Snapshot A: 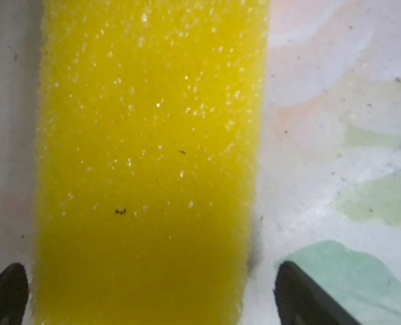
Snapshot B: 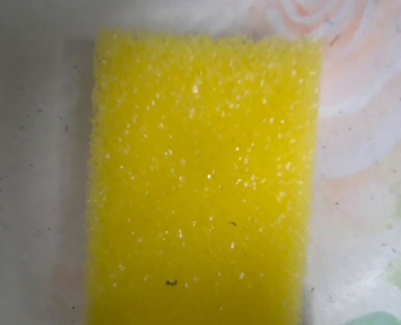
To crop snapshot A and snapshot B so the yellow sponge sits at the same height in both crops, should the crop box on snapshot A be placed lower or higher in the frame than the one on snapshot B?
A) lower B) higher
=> B
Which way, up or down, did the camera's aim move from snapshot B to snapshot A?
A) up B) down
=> B
